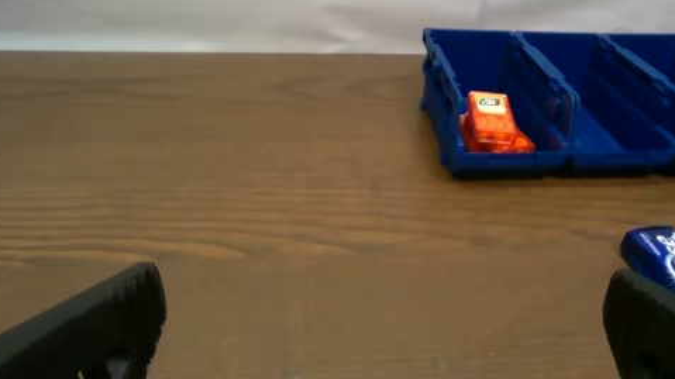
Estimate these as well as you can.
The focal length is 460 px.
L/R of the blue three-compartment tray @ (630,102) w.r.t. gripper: Right
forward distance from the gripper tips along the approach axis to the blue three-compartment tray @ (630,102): 348 millimetres
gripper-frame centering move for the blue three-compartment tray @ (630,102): Right: 225 millimetres, down: 101 millimetres
